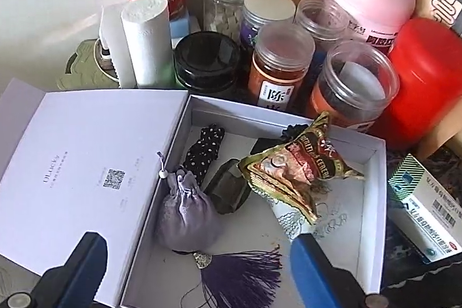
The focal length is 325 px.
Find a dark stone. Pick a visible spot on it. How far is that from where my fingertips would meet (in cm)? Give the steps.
Where the fingertips would meet: pixel (199, 231), depth ≈ 13.1 cm
Dark stone: pixel (231, 185), depth ≈ 30.2 cm
Ahead = object depth - fingertip depth = 30.2 - 13.1 = 17.1 cm
Right of the fingertips ≈ 3.0 cm
Down from the fingertips ≈ 0.1 cm
Distance = √(ahead² + right² + down²) = √(17.1² + 3.0² + 0.1²) = 17.4 cm
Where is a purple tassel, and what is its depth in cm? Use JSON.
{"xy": [247, 287], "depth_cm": 29.4}
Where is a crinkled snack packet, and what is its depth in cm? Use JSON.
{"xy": [297, 171], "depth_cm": 26.3}
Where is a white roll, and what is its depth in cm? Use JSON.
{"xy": [146, 40], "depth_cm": 31.2}
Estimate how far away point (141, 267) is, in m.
0.283
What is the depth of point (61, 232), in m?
0.286
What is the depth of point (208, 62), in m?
0.336
